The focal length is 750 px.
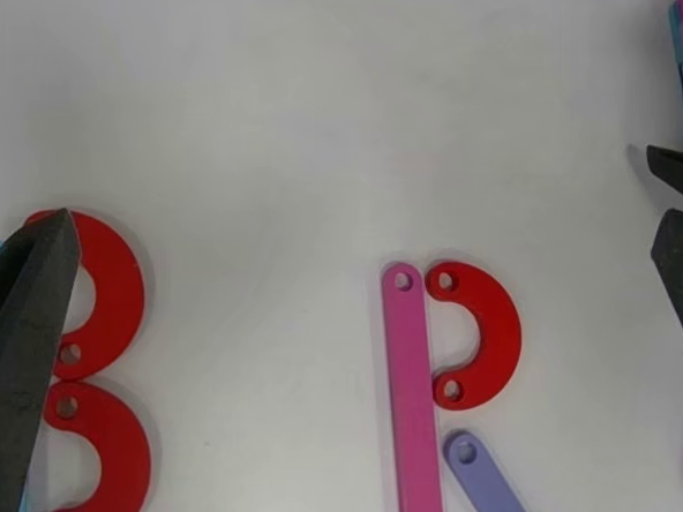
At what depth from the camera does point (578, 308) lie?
1.221 feet

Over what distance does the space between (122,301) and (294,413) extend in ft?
0.30

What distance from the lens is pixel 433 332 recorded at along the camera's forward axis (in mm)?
353

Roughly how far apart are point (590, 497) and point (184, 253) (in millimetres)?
225

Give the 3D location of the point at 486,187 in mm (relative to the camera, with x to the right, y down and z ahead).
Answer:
(71, -34, 371)

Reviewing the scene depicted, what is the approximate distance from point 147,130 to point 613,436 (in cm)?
26.6

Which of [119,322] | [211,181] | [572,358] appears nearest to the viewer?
[119,322]

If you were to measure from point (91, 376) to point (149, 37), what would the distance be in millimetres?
157

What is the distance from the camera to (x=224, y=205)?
0.34m

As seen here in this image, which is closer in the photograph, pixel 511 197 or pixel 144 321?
pixel 144 321

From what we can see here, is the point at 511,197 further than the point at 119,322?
Yes

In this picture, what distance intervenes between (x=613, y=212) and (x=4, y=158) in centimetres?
29.4

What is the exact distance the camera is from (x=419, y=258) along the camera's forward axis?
35.7cm

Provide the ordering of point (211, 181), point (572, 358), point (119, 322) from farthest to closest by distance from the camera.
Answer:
point (572, 358), point (211, 181), point (119, 322)

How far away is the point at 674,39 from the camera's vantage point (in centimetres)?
40.9

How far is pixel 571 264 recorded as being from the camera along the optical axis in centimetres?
37.5

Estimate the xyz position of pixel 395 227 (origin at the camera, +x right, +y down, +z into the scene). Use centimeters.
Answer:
(2.5, -1.3, 35.6)

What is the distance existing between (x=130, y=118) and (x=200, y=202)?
1.95 inches

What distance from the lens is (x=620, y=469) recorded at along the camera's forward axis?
36.4 cm

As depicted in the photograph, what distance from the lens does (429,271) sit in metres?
0.36

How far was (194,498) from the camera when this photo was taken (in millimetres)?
316

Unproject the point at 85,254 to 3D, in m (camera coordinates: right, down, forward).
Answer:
(-0.110, -0.001, 0.317)

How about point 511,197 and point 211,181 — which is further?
point 511,197
